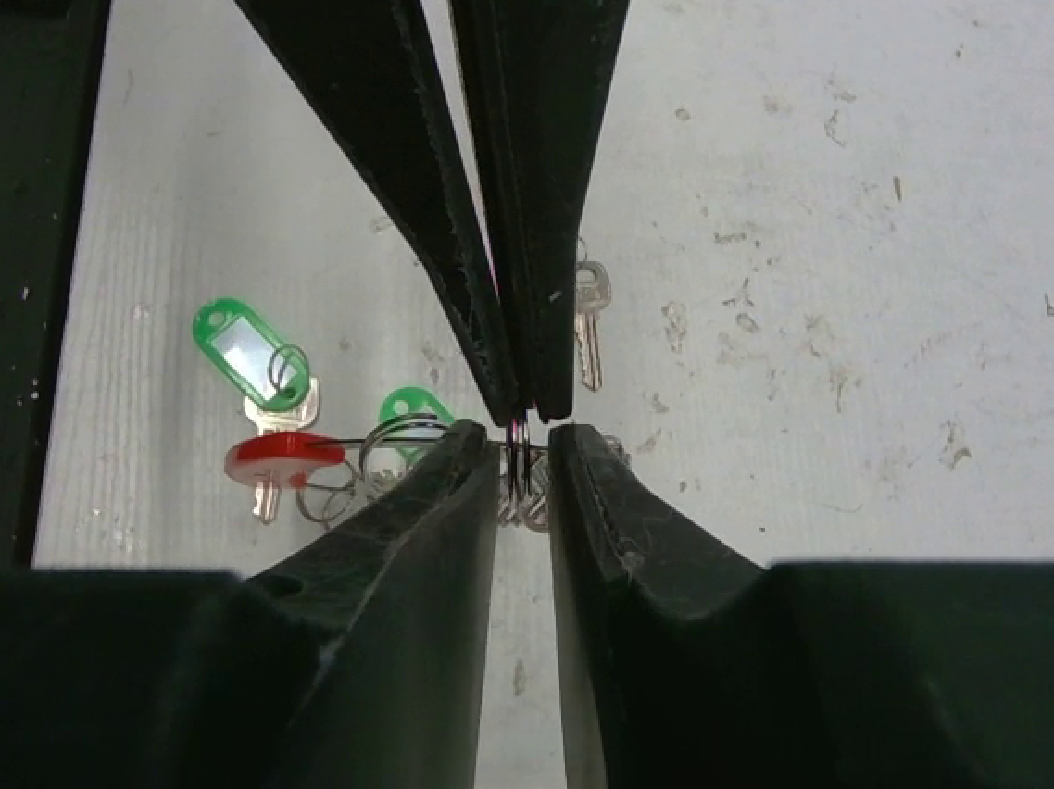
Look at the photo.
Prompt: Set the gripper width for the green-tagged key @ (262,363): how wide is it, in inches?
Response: 0.9

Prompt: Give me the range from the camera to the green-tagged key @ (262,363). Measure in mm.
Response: 286

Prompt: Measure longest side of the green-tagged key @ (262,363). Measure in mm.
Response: 49

